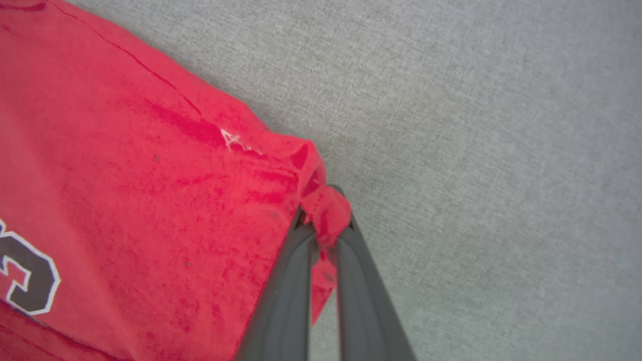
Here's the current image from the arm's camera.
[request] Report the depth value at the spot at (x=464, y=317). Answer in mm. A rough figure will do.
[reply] 141
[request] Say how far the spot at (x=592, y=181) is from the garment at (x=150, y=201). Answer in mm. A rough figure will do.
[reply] 263
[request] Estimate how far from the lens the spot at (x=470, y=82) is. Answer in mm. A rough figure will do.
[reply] 139
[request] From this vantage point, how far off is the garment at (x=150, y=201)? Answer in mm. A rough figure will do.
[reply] 135
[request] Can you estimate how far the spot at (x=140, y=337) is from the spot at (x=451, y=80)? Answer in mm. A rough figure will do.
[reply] 231
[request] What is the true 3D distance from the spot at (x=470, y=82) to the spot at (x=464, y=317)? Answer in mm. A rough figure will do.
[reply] 138
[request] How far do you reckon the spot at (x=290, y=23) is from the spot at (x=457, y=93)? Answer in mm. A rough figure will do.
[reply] 103
